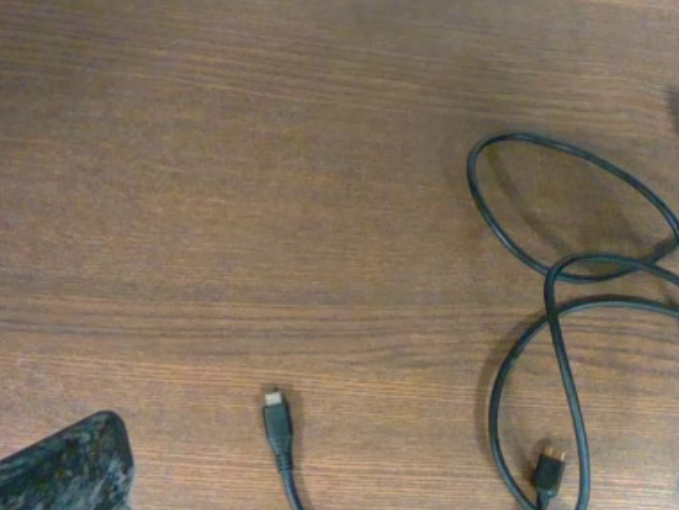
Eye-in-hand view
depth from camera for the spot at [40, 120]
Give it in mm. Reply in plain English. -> Measured from the camera, the spot at [40, 120] is 399 millimeters away.
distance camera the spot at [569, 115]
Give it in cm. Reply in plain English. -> From the lens, the spot at [569, 115] is about 38.9 centimeters away.
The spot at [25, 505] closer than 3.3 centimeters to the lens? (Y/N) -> N
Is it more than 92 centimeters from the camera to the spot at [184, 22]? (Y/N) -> N
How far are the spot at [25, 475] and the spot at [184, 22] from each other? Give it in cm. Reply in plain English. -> The spot at [25, 475] and the spot at [184, 22] are 38.9 centimeters apart.
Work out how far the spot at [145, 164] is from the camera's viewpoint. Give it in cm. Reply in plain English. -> Relative to the camera, the spot at [145, 164] sits at a depth of 39.0 centimeters.
